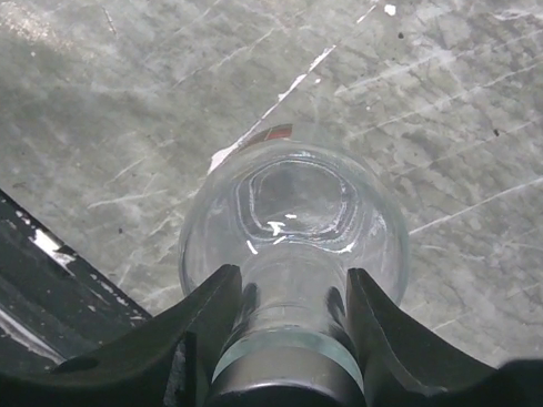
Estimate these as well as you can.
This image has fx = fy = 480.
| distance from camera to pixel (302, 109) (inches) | 12 |
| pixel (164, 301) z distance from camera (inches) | 13 |
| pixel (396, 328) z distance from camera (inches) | 4 |
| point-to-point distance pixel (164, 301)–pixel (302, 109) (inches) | 6 |
